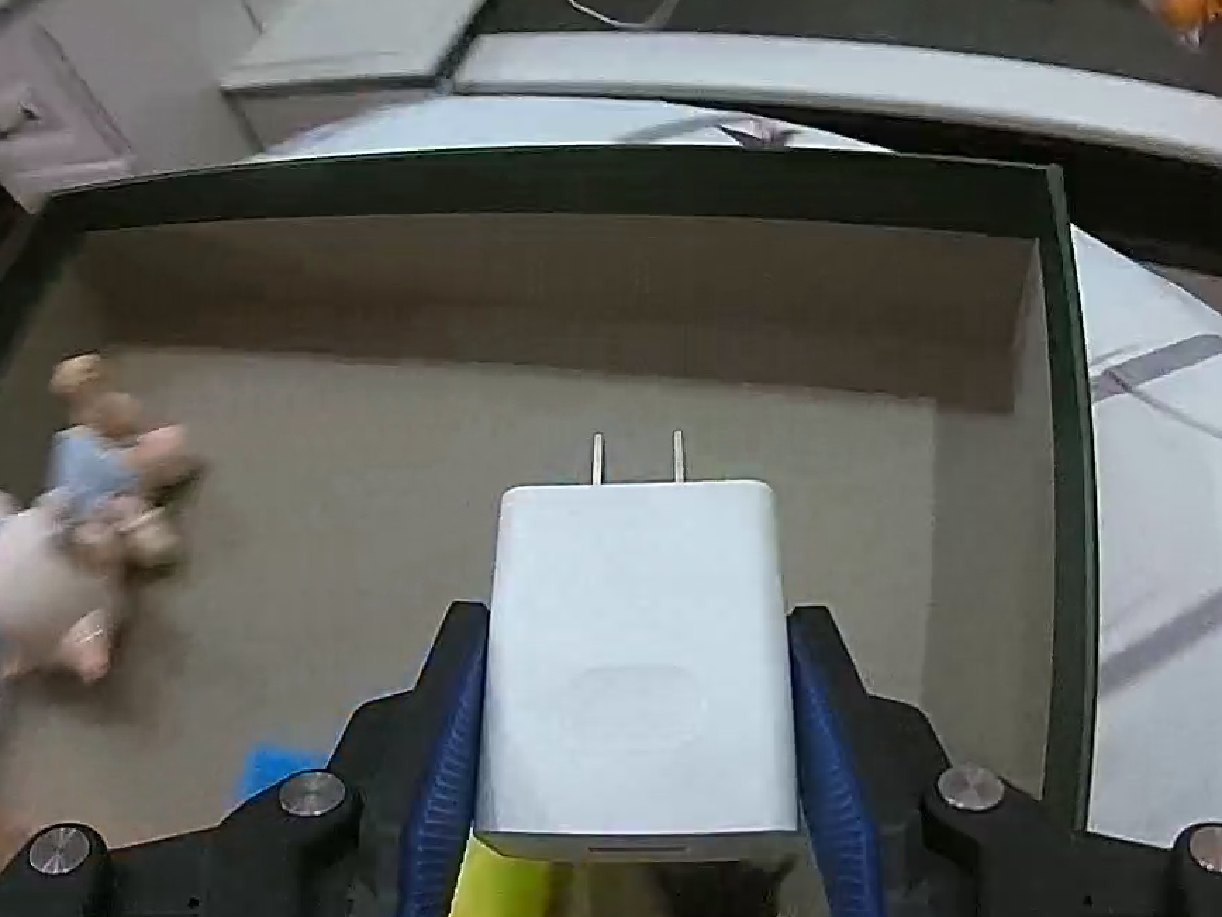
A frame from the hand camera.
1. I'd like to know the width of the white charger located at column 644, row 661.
~3.8 cm
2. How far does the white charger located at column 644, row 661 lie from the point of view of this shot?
~10.5 cm
